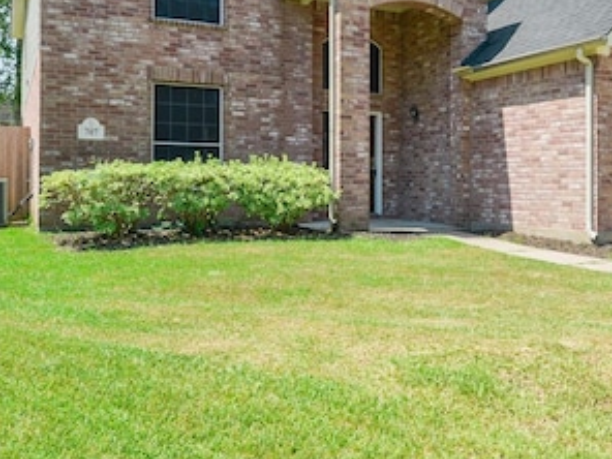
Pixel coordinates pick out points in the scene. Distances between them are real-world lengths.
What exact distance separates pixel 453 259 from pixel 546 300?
270cm

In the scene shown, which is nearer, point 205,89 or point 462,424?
point 462,424

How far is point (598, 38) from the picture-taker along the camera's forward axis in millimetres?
9626

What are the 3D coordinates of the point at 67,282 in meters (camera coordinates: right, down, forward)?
(-2.48, 0.53, 7.43)

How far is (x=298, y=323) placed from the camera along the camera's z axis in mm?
5514

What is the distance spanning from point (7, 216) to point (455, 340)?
11598 mm

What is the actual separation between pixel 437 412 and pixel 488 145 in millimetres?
9737

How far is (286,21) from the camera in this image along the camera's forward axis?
1369 cm

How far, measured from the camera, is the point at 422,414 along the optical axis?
3.54 m

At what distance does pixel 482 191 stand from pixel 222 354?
30.0ft

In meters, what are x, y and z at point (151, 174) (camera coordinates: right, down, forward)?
(-2.39, -0.89, 10.84)

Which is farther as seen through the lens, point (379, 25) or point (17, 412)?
point (379, 25)

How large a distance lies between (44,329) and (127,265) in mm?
3311

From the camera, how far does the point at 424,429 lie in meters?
3.36

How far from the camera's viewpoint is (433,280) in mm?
7579

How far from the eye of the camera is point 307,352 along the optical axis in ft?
15.3

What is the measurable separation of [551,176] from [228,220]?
19.7ft

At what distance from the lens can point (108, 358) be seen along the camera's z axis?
4.49 meters

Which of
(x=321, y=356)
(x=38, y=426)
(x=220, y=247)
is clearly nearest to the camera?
(x=38, y=426)

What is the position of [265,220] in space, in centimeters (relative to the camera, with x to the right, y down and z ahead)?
(-66, -19, 1174)

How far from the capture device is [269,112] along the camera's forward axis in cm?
1365

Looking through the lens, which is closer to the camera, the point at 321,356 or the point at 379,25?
the point at 321,356

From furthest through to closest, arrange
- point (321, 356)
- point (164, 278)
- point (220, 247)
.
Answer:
1. point (220, 247)
2. point (164, 278)
3. point (321, 356)
